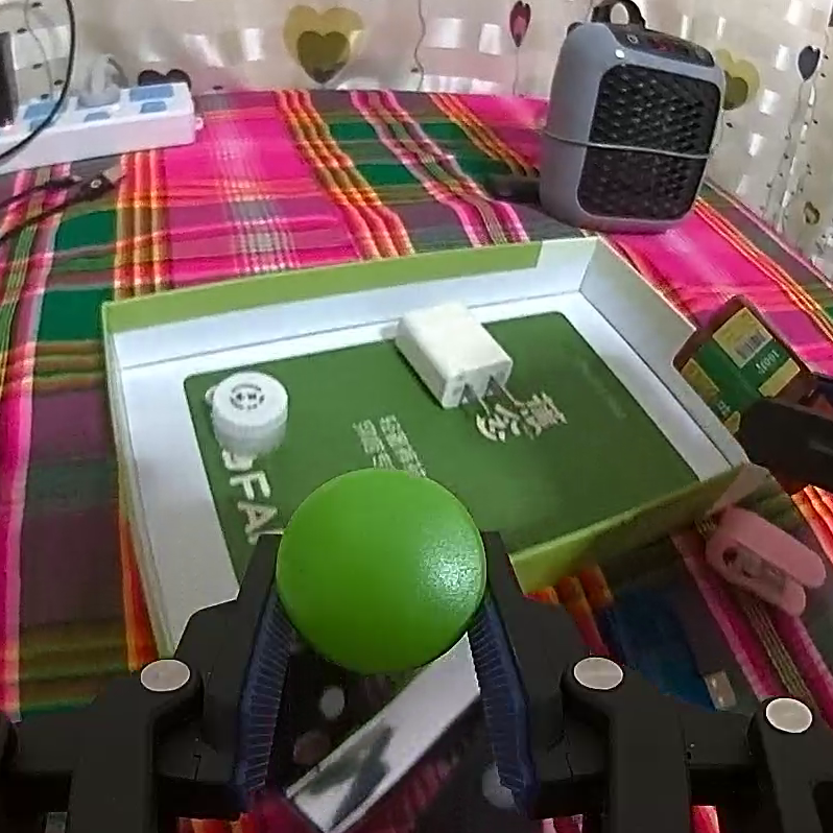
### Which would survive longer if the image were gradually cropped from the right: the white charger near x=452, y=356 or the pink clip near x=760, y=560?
The white charger.

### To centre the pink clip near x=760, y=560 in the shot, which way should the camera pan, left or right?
Right.

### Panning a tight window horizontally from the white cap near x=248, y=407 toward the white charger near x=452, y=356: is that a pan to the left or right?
Right.

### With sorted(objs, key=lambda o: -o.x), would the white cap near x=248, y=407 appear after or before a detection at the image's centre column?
After.

